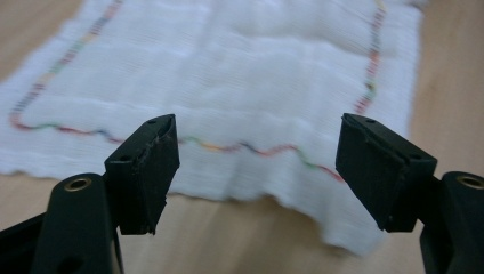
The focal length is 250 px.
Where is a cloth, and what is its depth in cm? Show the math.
Location: (228, 90)
Endpoints: (12, 74), (406, 129)
Size in pixels = sqrt((406 - 12)^2 + (129 - 74)^2) = 398 px
True size ≈ 27.2 cm
Depth = focal length * true size / size in pixels = 250 * 27.2 / 398 = 17.1 cm
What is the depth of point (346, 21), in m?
0.19
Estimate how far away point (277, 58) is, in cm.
17.4
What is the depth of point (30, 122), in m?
0.16
